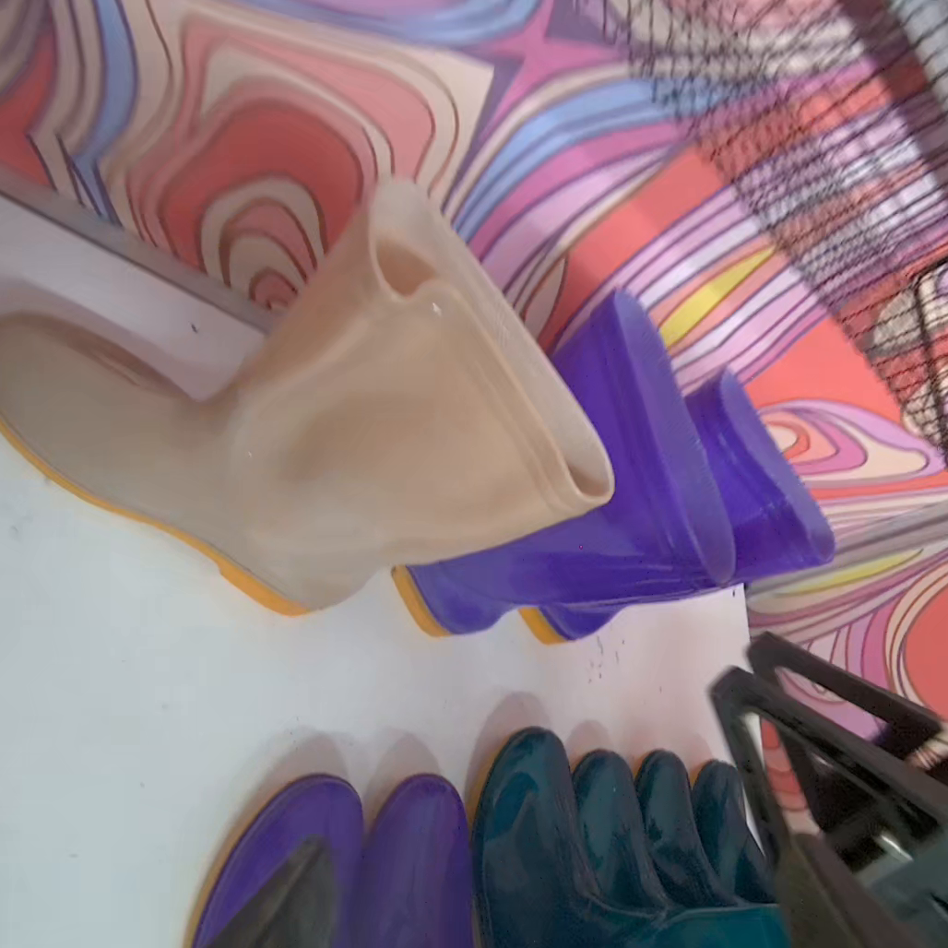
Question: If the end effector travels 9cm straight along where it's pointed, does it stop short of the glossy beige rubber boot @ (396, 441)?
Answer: yes

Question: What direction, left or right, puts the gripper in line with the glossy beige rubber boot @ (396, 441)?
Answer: left

